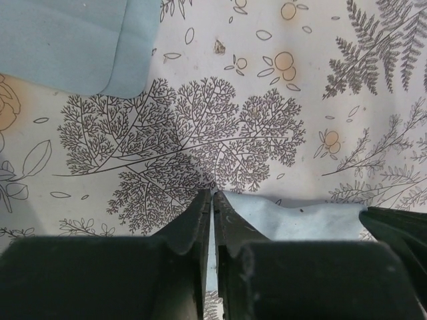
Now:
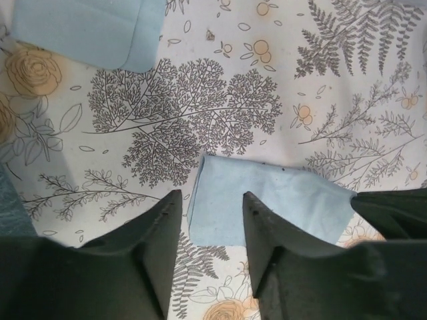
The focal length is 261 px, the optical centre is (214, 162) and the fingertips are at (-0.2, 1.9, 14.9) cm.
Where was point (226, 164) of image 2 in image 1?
[233, 202]
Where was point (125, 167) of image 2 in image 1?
[111, 214]
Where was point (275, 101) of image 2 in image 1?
[297, 127]
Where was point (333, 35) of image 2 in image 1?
[373, 44]
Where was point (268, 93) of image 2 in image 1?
[290, 118]
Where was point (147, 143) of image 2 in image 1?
[138, 184]
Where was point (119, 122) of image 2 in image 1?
[101, 161]
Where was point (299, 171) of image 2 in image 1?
[320, 206]
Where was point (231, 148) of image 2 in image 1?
[242, 185]
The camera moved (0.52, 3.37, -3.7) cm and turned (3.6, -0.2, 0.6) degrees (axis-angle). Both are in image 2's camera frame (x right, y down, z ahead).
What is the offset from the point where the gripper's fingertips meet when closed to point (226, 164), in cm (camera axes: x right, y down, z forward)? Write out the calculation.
Match in image 1: (233, 202)
Lens distortion: small
With the camera's turn undone = (233, 202) rotated by (-3.6, 0.2, -0.6) degrees = (235, 219)
Shift in y = 219 - 164 = 55 px
Pixels from centre = 219 - 162 = 57 px
Depth = (focal length × move down - pixels from centre × move ahead) / shift = (261 × 3.37 - 57 × (-3.7)) / 55 = (879.57 - (-210.9)) / 55 = 1090.47 / 55 = 19.8 cm
Right of the camera = (x - centre x) × depth / focal length = (226 - 214) × 19.8 / 261 = 0.9 cm
Down from the camera = (y - centre y) × depth / focal length = (164 - 162) × 19.8 / 261 = 0.2 cm
Offset = (right, down, depth) - fingertips = (0.9, 0.2, 19.8) - (-0.2, 1.9, 14.9) = (1.1, -1.7, 4.9) cm
Between the fingers? no
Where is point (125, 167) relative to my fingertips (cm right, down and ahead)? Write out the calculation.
Match in image 1: (111, 214)
Lens distortion: small
With the camera's turn undone = (111, 214) rotated by (-3.6, 0.2, -0.6) degrees = (111, 232)
Shift in y = 232 - 167 = 65 px
Pixels from centre = 232 - 162 = 70 px
Depth = (focal length × move down - pixels from centre × move ahead) / shift = (261 × 3.37 - 70 × (-3.7)) / 65 = (879.57 - (-259)) / 65 = 1138.57 / 65 = 17.5 cm
Right of the camera = (x - centre x) × depth / focal length = (125 - 214) × 17.5 / 261 = -6.0 cm
Down from the camera = (y - centre y) × depth / focal length = (167 - 162) × 17.5 / 261 = 0.3 cm
Offset = (right, down, depth) - fingertips = (-6.0, 0.3, 17.5) - (-0.2, 1.9, 14.9) = (-5.8, -1.6, 2.6) cm
Between the fingers? no
